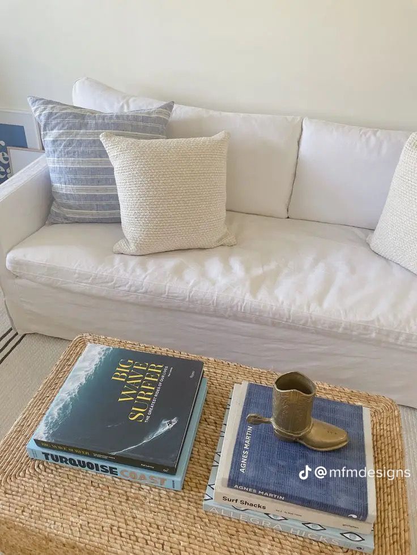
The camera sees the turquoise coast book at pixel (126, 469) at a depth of 5.6 ft.
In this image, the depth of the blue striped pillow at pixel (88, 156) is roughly 8.0 ft.
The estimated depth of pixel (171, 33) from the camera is 8.9 ft.
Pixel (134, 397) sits 6.0 ft from the camera.
